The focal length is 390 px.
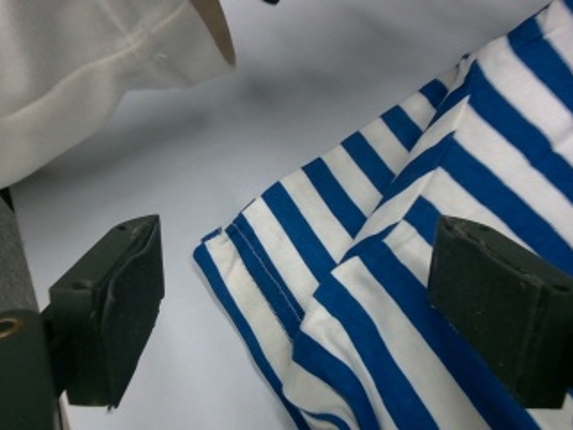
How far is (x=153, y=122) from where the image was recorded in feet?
0.61

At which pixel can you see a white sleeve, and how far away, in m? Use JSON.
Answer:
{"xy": [18, 81], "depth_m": 0.113}

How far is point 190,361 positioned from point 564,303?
11.0 centimetres

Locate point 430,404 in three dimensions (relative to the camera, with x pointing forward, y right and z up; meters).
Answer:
(0.098, 0.035, -0.047)

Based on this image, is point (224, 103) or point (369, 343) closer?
point (369, 343)

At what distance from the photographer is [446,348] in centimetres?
10.4

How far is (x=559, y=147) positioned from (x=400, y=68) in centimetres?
7.2

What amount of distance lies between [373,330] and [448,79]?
10.9 cm

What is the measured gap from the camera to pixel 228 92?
7.28 inches

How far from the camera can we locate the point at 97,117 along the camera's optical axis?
0.13 metres

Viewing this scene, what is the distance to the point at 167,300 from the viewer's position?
0.475 ft

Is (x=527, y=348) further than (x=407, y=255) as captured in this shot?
No

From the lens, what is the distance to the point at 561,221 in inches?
4.48

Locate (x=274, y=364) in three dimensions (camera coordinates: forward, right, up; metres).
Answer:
(0.126, -0.004, -0.048)

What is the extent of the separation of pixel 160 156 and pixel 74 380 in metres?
0.13

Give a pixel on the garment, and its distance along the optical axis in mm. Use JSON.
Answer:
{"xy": [350, 260], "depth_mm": 123}

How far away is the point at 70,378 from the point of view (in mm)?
63

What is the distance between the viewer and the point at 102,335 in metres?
0.06

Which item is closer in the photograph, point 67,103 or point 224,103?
point 67,103
